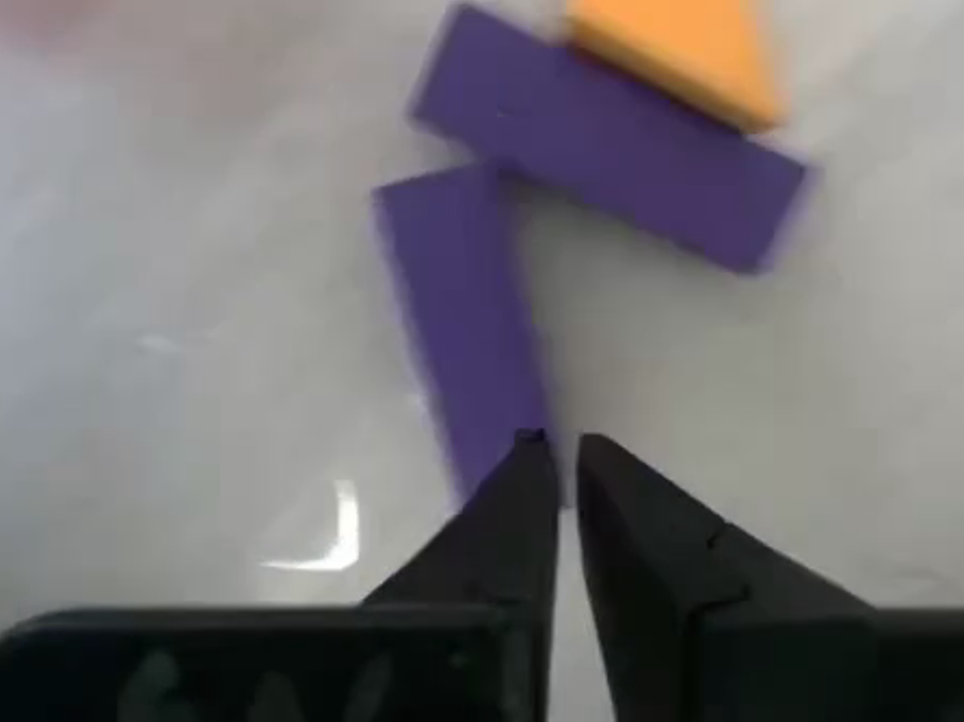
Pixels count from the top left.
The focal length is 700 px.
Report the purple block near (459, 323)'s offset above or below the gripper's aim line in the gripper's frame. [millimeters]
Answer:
up: 10 mm
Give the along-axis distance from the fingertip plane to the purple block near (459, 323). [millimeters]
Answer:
approx. 38 mm
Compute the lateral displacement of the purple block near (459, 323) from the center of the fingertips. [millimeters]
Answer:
left: 19 mm
